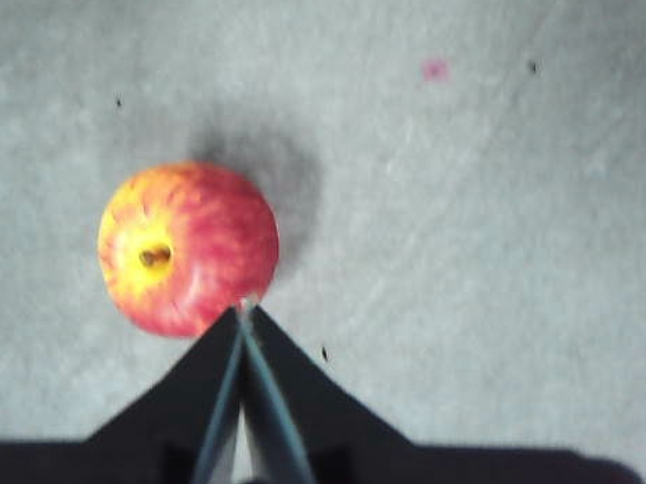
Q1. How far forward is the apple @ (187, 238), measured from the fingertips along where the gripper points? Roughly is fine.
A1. 10 cm along the approach axis.

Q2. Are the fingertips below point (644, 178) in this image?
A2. Yes.

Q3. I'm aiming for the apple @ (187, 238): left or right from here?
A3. Left!

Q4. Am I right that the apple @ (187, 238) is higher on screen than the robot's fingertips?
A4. Yes.

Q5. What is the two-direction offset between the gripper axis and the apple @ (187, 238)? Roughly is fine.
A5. Move the gripper 2 cm to the left and 3 cm down.

